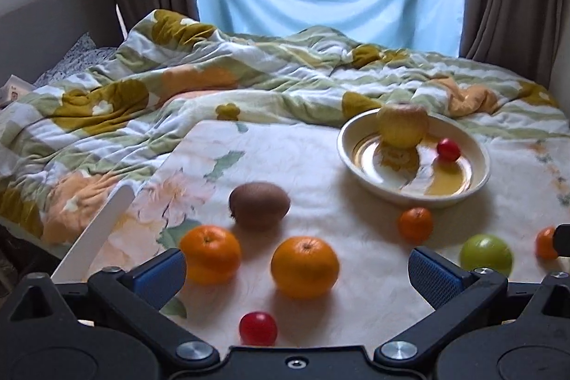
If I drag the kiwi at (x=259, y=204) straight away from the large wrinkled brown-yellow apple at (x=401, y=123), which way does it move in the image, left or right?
left
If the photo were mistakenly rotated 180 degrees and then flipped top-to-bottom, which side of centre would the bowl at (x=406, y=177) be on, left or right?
left
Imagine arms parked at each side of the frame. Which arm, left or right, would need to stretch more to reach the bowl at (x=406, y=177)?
left
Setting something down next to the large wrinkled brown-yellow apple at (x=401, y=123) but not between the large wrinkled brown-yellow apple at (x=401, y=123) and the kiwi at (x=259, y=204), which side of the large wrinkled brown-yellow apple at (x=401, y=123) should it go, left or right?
right
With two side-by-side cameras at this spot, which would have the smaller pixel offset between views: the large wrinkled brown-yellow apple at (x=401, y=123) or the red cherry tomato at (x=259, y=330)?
the large wrinkled brown-yellow apple
